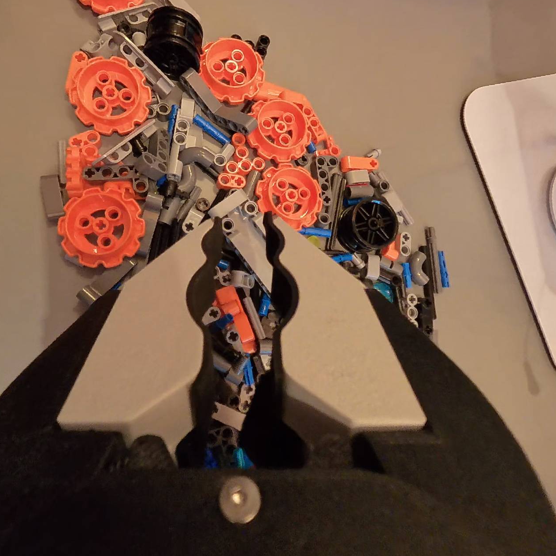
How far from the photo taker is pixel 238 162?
19.5cm

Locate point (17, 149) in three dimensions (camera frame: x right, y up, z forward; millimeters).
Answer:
(-132, 65, 162)

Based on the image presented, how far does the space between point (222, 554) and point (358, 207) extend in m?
0.183

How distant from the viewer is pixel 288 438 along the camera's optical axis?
187 mm

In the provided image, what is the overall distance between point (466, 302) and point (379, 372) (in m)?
0.202

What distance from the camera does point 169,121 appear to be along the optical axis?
0.187 m

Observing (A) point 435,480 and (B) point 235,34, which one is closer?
(A) point 435,480

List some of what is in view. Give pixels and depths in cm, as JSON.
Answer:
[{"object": "light grey beam", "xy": [244, 236], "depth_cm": 18.7}, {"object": "matte grey tabletop", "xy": [347, 14], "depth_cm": 24.1}]

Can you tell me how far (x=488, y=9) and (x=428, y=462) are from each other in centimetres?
36.4

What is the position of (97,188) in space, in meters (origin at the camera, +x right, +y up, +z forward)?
(-0.090, 0.045, 0.164)

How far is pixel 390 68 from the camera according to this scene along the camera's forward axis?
0.249 meters

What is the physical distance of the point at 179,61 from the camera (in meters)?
0.180

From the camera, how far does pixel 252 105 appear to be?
0.672 feet

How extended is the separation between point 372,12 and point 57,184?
243 millimetres

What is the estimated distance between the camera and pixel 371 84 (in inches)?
9.53

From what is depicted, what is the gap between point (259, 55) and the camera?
20.0 cm
